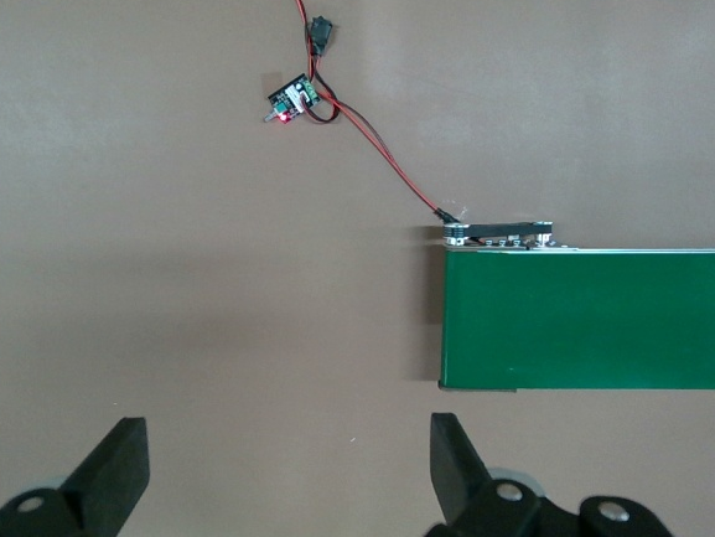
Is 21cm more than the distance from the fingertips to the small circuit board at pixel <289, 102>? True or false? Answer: False.
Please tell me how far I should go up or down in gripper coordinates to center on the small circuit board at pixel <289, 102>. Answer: Up: 18.8cm.
